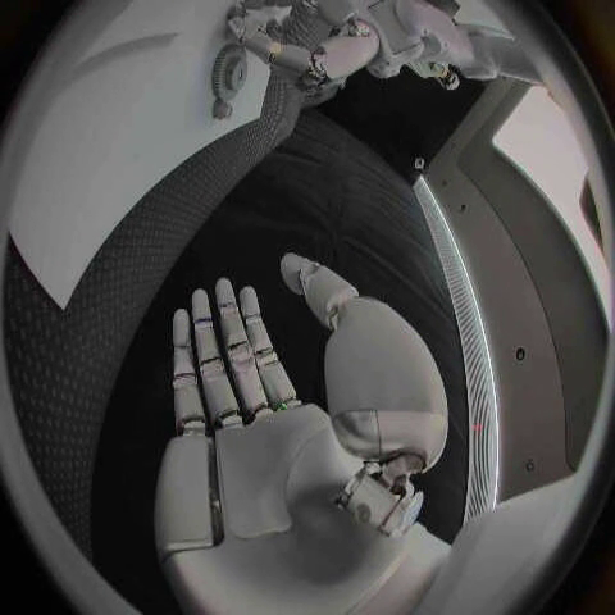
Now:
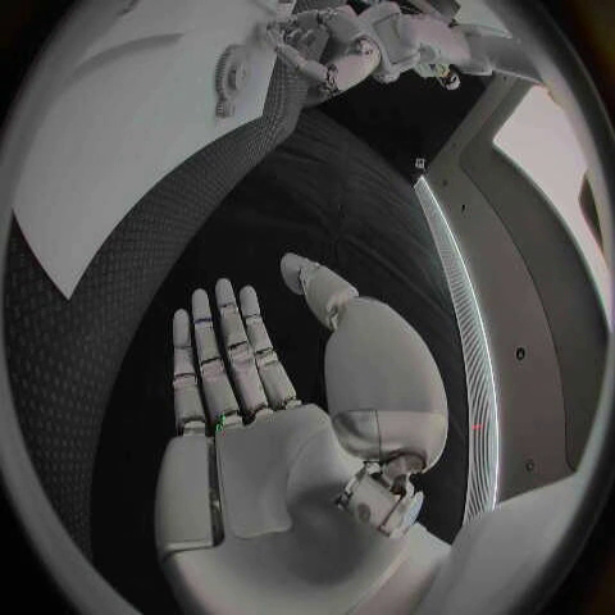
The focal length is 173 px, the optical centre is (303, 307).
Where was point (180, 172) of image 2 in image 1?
[178, 174]
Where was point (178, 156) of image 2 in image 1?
[176, 158]
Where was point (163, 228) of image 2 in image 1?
[161, 231]
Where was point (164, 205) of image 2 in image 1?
[162, 207]
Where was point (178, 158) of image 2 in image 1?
[176, 160]
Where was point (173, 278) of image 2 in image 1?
[172, 280]
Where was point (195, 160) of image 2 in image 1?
[193, 162]
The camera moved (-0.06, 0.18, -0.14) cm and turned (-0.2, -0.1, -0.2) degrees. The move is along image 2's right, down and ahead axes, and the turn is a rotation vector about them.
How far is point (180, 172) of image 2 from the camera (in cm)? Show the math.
In image 1: (178, 174)
Lens distortion: too large to triangulate
Depth ≈ 14.9 cm
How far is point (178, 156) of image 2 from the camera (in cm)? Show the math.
In image 1: (176, 158)
Lens distortion: too large to triangulate
Depth ≈ 13.4 cm
